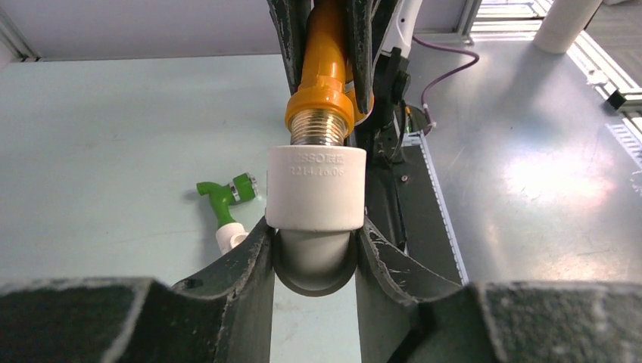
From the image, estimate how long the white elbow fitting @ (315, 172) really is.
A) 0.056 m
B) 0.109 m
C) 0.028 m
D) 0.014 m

A)

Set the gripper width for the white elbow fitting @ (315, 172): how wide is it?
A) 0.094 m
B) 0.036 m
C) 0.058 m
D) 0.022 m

B)

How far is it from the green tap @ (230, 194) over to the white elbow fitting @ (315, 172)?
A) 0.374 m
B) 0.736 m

A)

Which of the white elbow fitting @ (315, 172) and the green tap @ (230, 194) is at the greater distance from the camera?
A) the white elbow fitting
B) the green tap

B)

